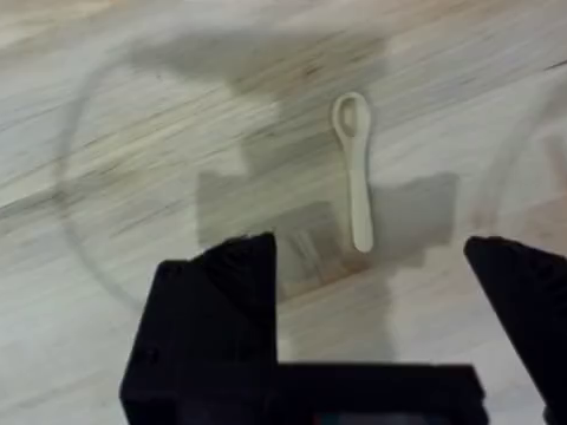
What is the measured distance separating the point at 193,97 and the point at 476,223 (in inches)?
8.68

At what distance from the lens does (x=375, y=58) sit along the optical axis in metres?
0.29

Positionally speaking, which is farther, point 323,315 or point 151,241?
point 323,315

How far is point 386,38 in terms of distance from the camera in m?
0.29

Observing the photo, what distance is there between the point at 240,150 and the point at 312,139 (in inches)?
1.97

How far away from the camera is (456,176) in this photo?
0.31 metres

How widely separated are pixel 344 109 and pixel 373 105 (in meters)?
0.02

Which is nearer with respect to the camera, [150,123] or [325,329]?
[150,123]

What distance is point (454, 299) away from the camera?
0.33m

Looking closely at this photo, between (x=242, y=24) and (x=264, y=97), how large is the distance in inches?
1.88

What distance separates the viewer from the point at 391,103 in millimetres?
296

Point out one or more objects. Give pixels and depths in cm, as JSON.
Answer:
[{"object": "spoon", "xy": [353, 165], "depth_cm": 30.1}]

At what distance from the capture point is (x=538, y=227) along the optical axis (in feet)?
1.05

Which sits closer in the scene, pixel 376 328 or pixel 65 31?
pixel 65 31

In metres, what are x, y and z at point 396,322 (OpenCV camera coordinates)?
(0.086, 0.084, 0.328)

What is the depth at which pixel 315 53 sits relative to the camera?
0.940 ft

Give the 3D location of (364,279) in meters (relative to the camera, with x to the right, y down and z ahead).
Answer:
(0.060, 0.049, 0.319)

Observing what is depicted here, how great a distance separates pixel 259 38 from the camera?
0.28 m
